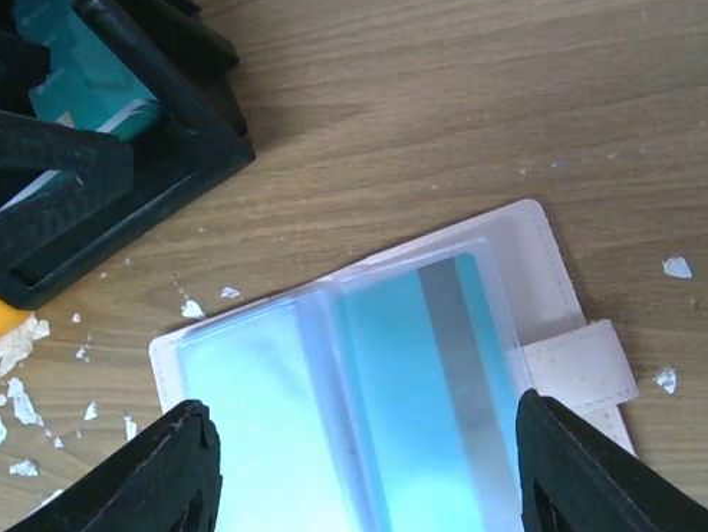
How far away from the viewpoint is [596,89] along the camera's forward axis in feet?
0.55

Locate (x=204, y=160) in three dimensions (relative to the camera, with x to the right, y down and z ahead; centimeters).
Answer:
(-5.0, -3.5, 18.7)

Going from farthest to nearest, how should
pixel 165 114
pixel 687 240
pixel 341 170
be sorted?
pixel 341 170 → pixel 165 114 → pixel 687 240

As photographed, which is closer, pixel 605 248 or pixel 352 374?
pixel 605 248

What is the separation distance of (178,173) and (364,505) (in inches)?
4.90

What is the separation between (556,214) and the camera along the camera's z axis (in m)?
0.17

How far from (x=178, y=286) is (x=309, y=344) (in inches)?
2.79

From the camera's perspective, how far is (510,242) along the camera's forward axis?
0.17 meters

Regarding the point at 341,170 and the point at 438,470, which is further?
the point at 341,170

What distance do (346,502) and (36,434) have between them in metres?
0.16

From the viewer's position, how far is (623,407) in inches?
6.26

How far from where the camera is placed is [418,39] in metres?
0.19

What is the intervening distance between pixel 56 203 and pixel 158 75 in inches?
1.91

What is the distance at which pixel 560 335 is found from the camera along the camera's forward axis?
15.4 cm

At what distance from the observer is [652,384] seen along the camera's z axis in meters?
0.16

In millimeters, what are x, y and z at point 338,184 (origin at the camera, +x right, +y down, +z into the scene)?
(-6, -29, 203)

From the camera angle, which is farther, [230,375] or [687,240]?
[230,375]

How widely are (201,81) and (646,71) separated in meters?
0.15

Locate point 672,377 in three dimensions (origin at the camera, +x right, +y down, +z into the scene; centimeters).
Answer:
(8.8, 3.1, 15.3)

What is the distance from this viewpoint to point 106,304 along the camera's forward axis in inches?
9.81

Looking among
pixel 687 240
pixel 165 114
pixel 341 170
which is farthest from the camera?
pixel 341 170

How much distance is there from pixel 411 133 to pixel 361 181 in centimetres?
2.5

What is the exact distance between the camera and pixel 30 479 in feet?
0.86
